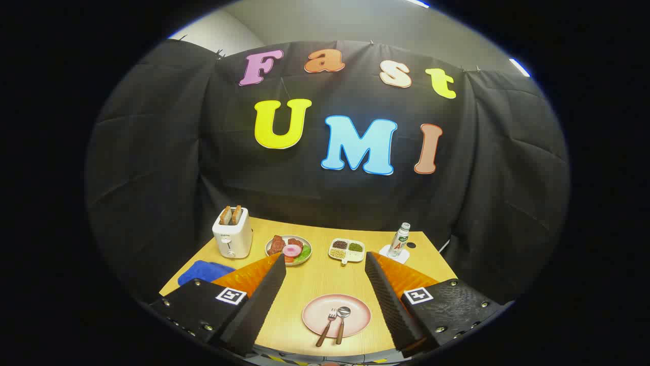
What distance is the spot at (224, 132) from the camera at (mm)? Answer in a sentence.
The range from the camera to the spot at (224, 132) is 791 millimeters.
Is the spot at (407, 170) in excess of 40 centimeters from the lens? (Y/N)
Y
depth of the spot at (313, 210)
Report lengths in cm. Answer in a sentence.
From the lens, the spot at (313, 210) is about 88.9 centimeters away.
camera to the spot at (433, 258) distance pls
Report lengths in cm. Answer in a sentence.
The camera sees the spot at (433, 258) at a depth of 62.5 centimeters.
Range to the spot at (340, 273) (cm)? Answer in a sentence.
The spot at (340, 273) sits 54.6 centimeters from the camera.
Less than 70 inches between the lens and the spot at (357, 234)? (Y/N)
Y
